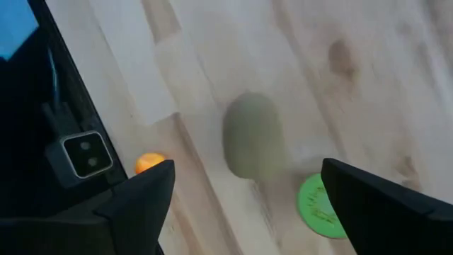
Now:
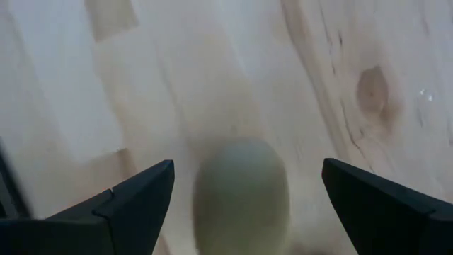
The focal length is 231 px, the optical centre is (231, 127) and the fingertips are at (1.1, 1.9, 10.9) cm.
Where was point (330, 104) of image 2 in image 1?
[309, 68]
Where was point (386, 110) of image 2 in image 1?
[350, 70]
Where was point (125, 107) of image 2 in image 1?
[175, 85]
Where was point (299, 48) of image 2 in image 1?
[285, 32]
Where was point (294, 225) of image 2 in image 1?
[292, 156]
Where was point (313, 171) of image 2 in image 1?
[302, 116]
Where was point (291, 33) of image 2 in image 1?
[279, 22]
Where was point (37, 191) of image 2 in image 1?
[124, 147]
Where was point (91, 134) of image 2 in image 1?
[155, 105]
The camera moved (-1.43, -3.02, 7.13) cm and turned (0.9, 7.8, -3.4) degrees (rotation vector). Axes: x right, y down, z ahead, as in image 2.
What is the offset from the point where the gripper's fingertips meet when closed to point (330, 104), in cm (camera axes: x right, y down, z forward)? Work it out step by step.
In image 1: (309, 68)
Lens distortion: small
Corrected for the turn = (309, 68) rotated by (-0.9, -7.8, 3.4) degrees = (278, 78)
Parallax in x = 278 - 330 = -52 px
Pixels from centre = 278 - 231 = 47 px
Depth = (focal length * move right - pixels from centre * move ahead) / parallax = (231 * (-1.43) - 47 * 7.13) / (-52) = (-330.33 - 335.11) / (-52) = -665.44 / (-52) = 12.8 cm
Right of the camera = (x - centre x) * depth / focal length = (330 - 231) * 12.8 / 231 = 5.5 cm
Down from the camera = (y - centre y) * depth / focal length = (104 - 127) * 12.8 / 231 = -1.3 cm
From the fingertips = (right, down, depth) - fingertips = (5.5, -1.3, 12.8) - (1.1, 1.9, 10.9) = (4.4, -3.2, 1.9) cm
Is that point where the fingertips would close? no
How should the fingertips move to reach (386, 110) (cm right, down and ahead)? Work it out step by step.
In image 1: (350, 70)
Lens distortion: small
Corrected for the turn = (350, 70) rotated by (-0.9, -7.8, 3.4) degrees = (315, 83)
Parallax in x = 315 - 386 = -71 px
Pixels from centre = 315 - 231 = 84 px
Depth = (focal length * move right - pixels from centre * move ahead) / parallax = (231 * (-1.43) - 84 * 7.13) / (-71) = (-330.33 - 598.92) / (-71) = -929.25 / (-71) = 13.1 cm
Right of the camera = (x - centre x) * depth / focal length = (386 - 231) * 13.1 / 231 = 8.8 cm
Down from the camera = (y - centre y) * depth / focal length = (110 - 127) * 13.1 / 231 = -1.0 cm
From the fingertips = (right, down, depth) - fingertips = (8.8, -1.0, 13.1) - (1.1, 1.9, 10.9) = (7.7, -2.9, 2.2) cm
Is that point where the fingertips would close? no
